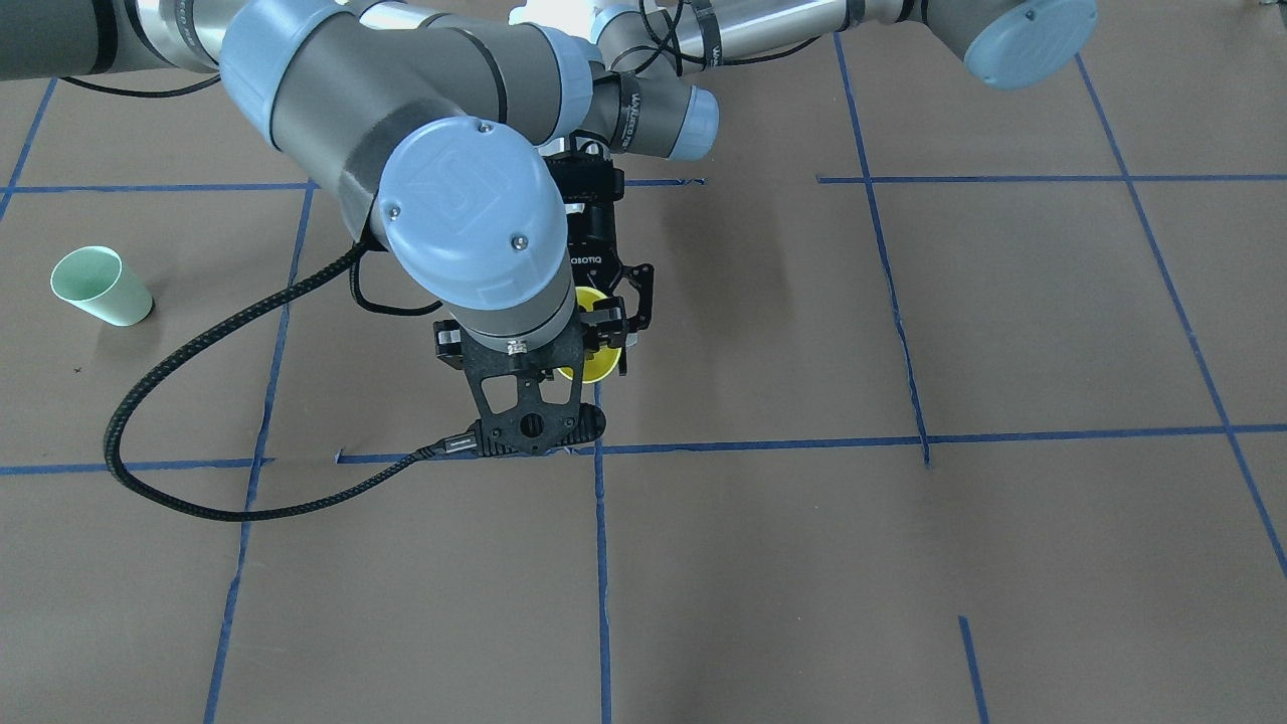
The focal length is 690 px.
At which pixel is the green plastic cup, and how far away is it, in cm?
(95, 279), 85.5 cm
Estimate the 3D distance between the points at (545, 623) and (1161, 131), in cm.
116.5
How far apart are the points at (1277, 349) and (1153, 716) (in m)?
0.54
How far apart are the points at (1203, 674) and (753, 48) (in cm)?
85.7
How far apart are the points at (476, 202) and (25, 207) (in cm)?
100.7
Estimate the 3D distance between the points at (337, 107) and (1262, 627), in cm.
104.2
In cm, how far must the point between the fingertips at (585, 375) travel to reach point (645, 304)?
8.7
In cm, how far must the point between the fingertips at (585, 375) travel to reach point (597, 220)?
14.4
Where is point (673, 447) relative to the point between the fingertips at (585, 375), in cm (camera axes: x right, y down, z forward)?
8.9, 9.0, 19.1
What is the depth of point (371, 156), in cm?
31.4
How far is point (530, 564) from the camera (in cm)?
77.9
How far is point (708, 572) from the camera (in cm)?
78.2
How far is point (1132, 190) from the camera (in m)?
1.03
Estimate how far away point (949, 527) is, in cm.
81.4
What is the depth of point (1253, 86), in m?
1.13
